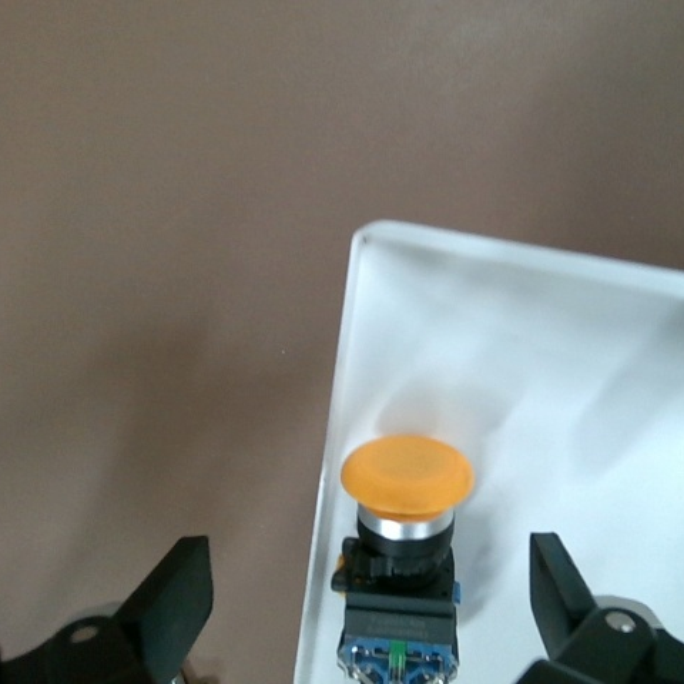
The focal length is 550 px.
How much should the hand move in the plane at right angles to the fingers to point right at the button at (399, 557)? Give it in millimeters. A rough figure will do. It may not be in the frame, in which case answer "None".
9 millimetres to the right; 8 millimetres down
